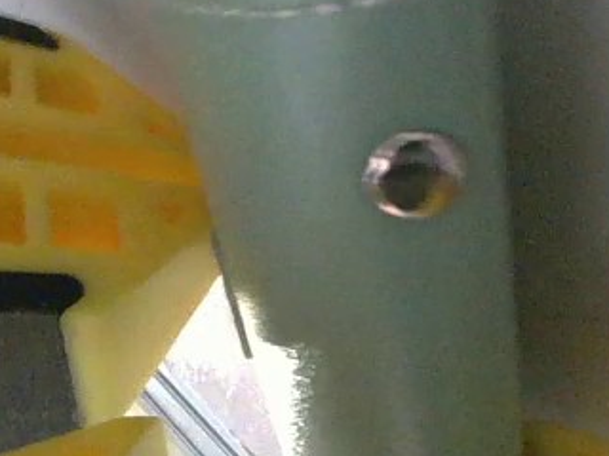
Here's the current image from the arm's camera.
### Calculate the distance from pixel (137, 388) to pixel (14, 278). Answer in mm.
31

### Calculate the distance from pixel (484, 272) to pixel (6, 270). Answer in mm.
58

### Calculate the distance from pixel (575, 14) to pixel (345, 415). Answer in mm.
43

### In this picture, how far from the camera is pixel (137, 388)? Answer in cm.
11.4

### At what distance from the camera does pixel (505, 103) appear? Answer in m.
0.080

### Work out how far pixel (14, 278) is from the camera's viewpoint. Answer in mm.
91

